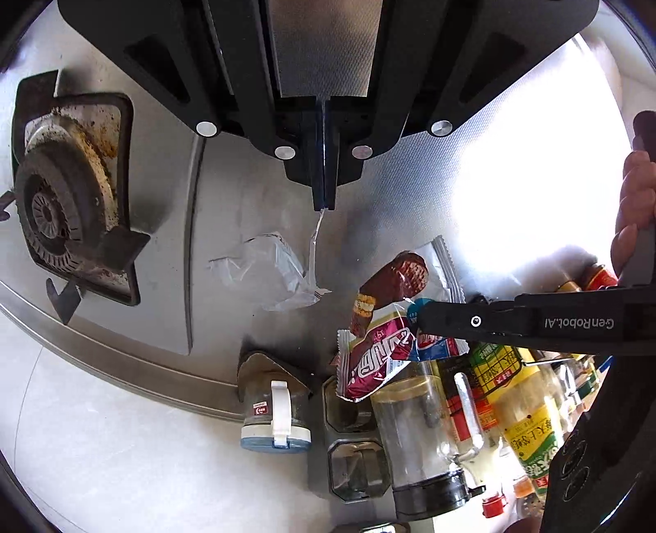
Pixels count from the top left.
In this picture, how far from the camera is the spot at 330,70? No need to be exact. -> 4 inches
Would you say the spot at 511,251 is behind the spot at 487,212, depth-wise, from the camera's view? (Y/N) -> Y
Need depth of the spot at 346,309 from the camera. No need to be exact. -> 9 inches
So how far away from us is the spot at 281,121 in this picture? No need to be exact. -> 3 inches
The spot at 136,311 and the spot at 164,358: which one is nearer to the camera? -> the spot at 136,311
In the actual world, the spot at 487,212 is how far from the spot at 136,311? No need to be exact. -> 13 inches
